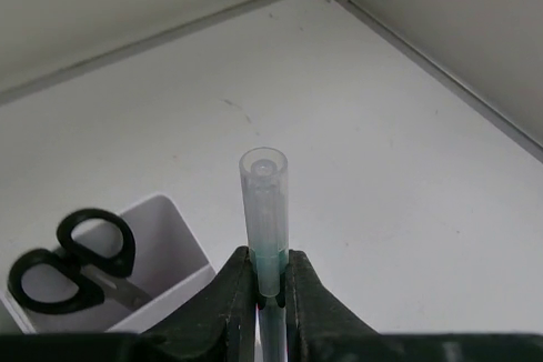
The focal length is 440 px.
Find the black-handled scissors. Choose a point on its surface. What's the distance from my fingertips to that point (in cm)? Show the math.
Where the fingertips would meet: at (274, 257), depth ~ 14.9 cm
Black-handled scissors: at (97, 275), depth ~ 24.4 cm
Ahead = object depth - fingertip depth = 24.4 - 14.9 = 9.5 cm
Right of the fingertips ~ -10.4 cm
Down from the fingertips ~ 2.1 cm
Total distance = sqrt(ahead**2 + right**2 + down**2) = sqrt(9.5**2 + (-10.4)**2 + 2.1**2) = 14.2 cm
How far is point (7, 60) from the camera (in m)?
0.430
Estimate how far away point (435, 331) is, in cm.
38.5
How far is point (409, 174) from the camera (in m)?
0.478
